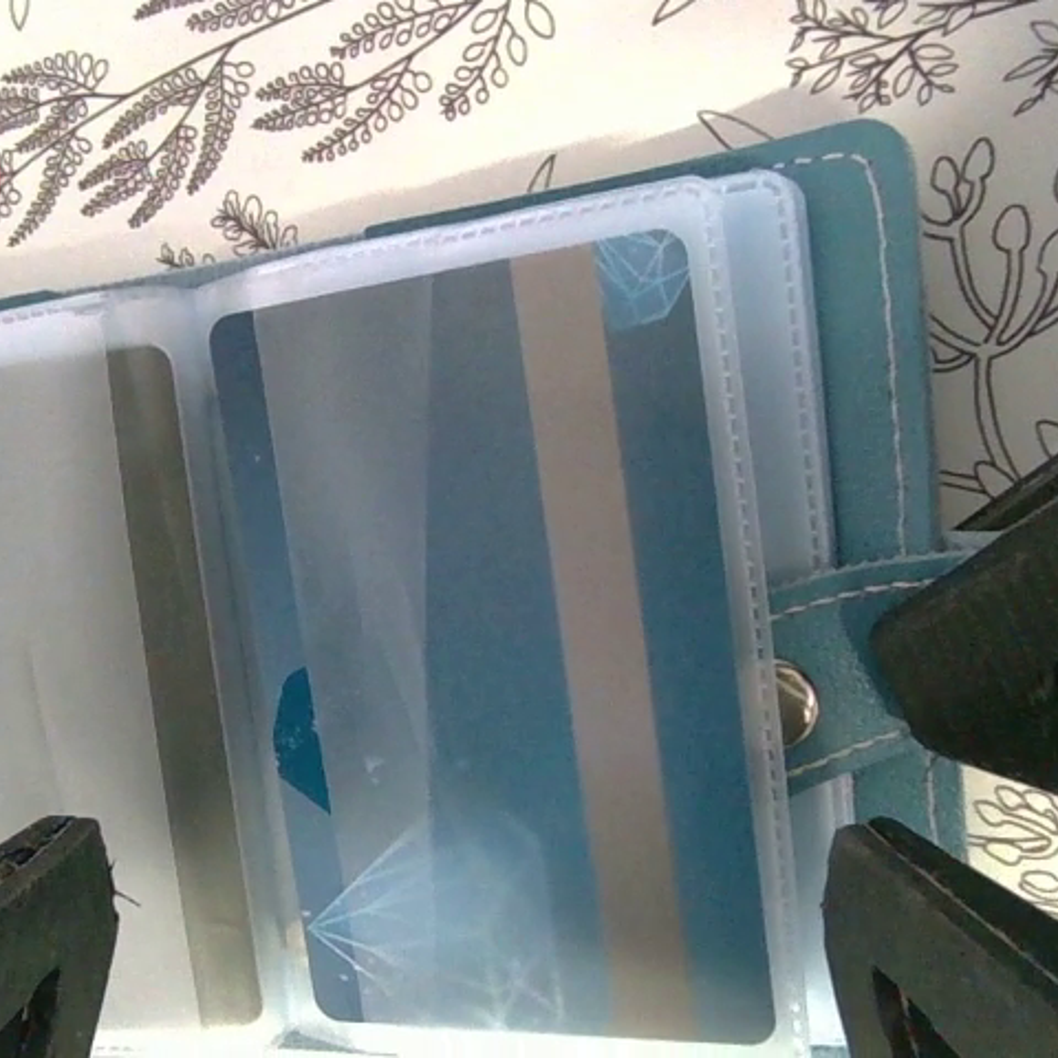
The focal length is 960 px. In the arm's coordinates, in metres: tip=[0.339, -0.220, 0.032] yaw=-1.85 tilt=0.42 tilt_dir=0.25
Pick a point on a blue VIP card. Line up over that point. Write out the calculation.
Blue VIP card: at (486, 578)
Where the gripper would land: (495, 826)
Offset right in the picture: about 0.000 m
Offset up in the picture: about 0.028 m
Picture right, in the arm's axes = (cos(yaw), sin(yaw)) = (cos(-1.85), sin(-1.85)) = (-0.276, -0.961)
Picture up, in the arm's axes = (-sin(yaw), cos(yaw)) = (0.961, -0.276)
Move = offset right * picture right + offset up * picture up = 0.000 * (-0.276, -0.961) + 0.028 * (0.961, -0.276) = (0.027, -0.008) m
New position = tip + move = (0.339, -0.220) + (0.027, -0.008) = (0.366, -0.228) m
Length of the move = sqrt(0.027^2 + (-0.008)^2) = 0.028 m
Lined up before the move (within 0.02 m)? 0.028 >= 0.02, so no
